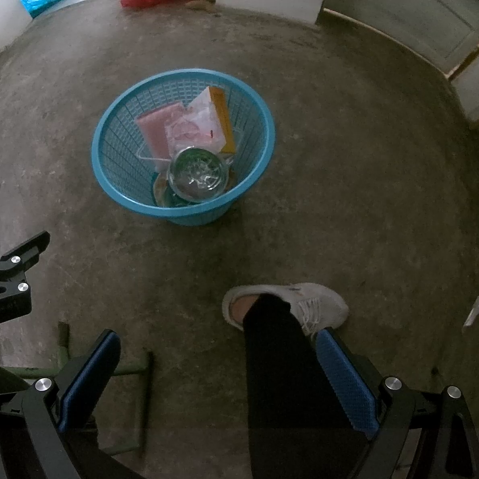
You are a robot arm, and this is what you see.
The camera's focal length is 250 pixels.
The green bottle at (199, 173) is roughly 2.8 inches across.
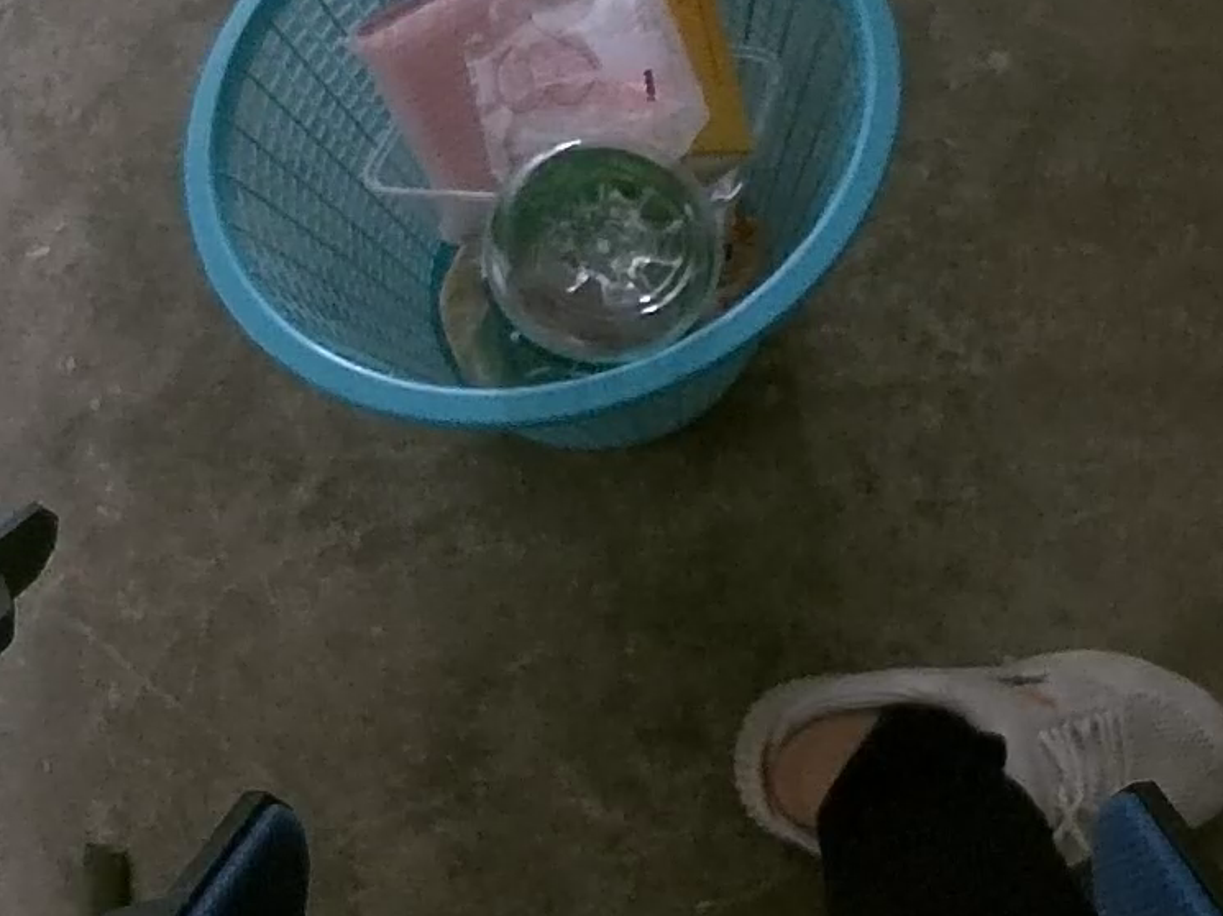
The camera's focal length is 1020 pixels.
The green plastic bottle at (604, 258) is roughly 2.9 inches across.
